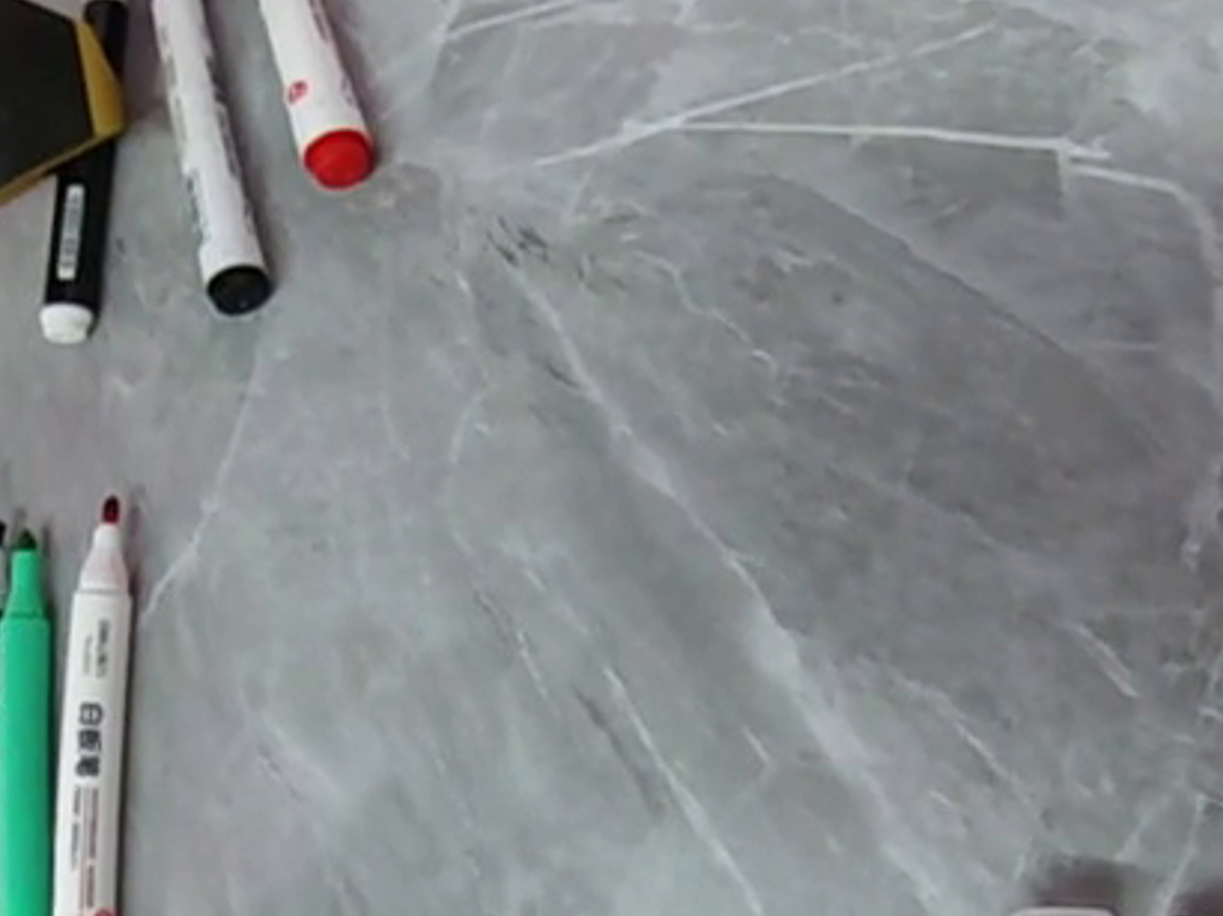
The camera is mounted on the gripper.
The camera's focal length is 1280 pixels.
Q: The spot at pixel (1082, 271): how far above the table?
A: 0.0 inches
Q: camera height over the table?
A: 7.7 inches
